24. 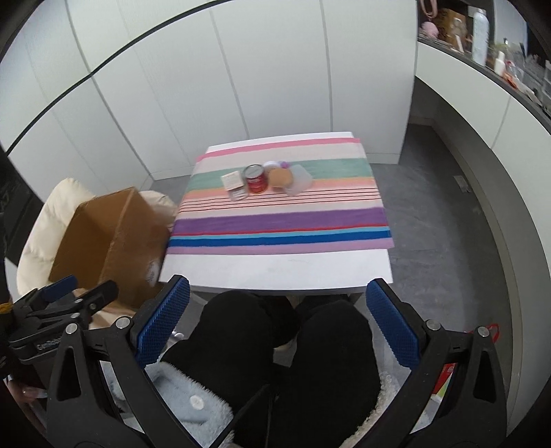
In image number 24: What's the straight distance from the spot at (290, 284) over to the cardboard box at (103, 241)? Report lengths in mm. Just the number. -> 647
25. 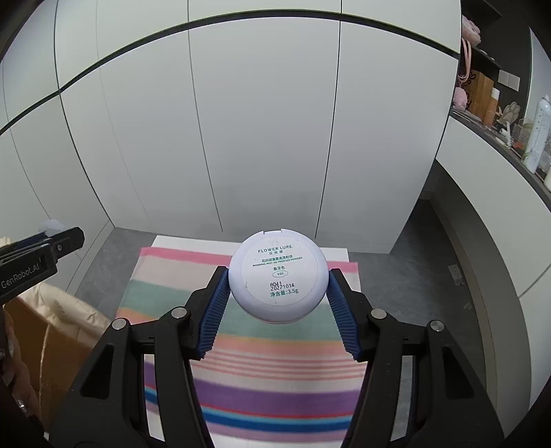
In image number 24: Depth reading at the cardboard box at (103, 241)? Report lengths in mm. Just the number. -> 556
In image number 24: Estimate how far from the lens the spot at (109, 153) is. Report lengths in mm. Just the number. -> 1023
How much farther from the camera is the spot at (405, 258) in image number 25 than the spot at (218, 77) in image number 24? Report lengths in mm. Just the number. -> 184
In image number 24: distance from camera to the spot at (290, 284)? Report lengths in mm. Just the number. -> 415
